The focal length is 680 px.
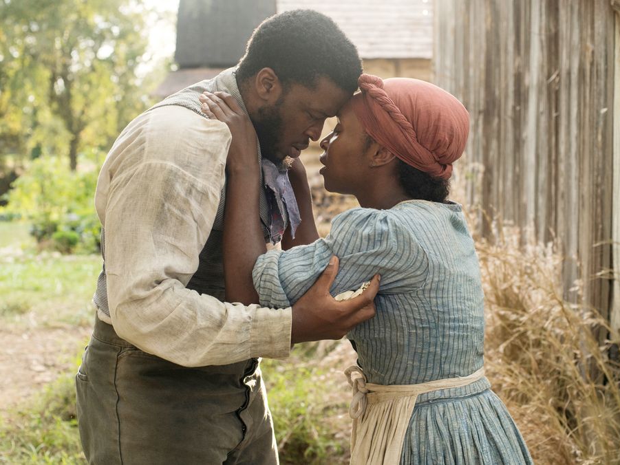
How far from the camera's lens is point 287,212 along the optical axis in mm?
2304

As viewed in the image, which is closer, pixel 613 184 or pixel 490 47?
pixel 613 184

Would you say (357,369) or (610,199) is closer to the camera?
(357,369)

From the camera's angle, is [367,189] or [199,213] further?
[367,189]

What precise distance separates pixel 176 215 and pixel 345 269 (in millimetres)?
467

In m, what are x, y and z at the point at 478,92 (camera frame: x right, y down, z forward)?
(1.44, -1.20, 5.85)

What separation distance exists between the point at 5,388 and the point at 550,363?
420 centimetres

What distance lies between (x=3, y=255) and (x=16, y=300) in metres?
4.14

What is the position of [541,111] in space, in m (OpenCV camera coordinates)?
(1.50, -0.79, 4.42)

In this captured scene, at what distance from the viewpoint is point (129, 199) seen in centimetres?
172

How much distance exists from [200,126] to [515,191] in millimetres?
3696

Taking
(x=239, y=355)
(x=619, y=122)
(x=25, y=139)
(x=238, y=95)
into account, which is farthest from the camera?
(x=25, y=139)

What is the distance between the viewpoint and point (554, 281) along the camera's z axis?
151 inches

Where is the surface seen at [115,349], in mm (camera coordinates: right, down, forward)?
(-578, 348, 2041)

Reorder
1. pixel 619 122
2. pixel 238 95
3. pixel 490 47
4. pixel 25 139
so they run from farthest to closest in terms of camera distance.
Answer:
pixel 25 139 → pixel 490 47 → pixel 619 122 → pixel 238 95

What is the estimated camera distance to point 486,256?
4.02 metres

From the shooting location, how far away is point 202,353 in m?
1.73

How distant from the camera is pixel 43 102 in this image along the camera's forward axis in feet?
88.6

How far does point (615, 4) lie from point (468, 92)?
2.80 meters

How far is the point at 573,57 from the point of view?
3.88 metres

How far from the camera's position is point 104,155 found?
54.9 ft

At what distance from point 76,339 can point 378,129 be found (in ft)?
17.8

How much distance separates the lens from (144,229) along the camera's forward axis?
5.54 feet
